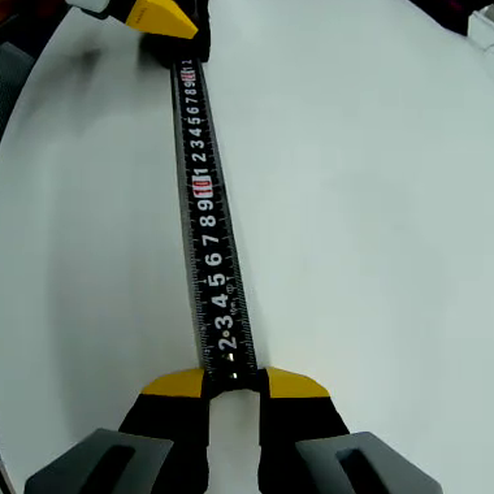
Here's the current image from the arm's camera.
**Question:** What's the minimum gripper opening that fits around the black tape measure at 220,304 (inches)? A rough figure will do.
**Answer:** 1 inch.

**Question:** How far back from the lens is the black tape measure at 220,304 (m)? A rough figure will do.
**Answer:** 0.12 metres.

